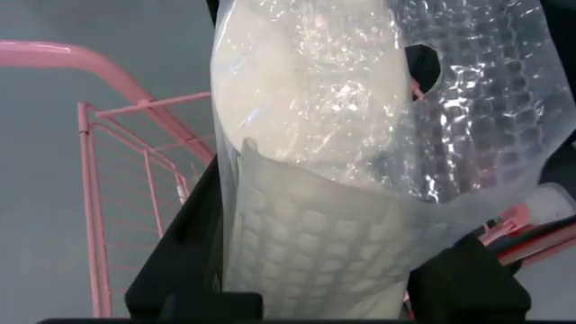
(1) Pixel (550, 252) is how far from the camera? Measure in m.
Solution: Estimated at 0.538 m.
